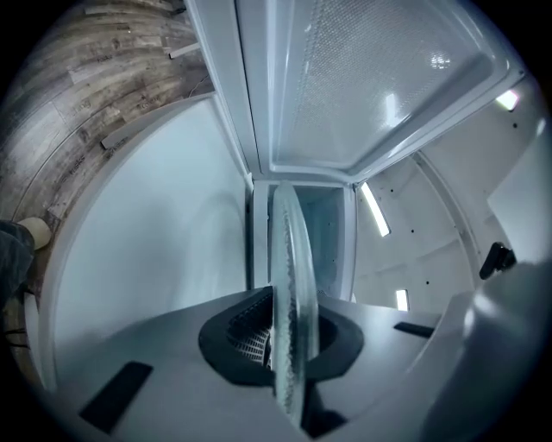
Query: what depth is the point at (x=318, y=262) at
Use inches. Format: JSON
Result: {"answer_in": 17.7}
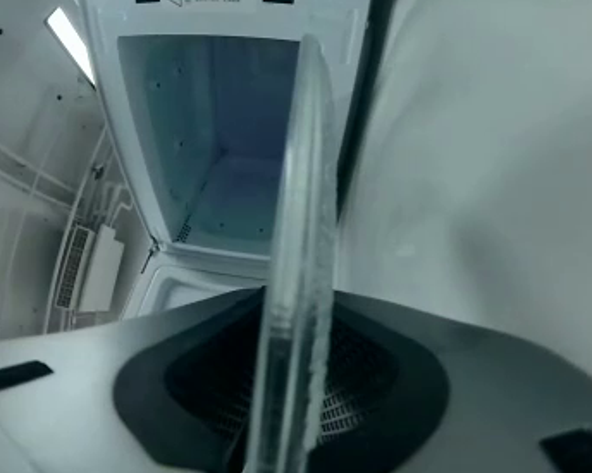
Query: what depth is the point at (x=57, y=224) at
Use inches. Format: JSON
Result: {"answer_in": 91.5}
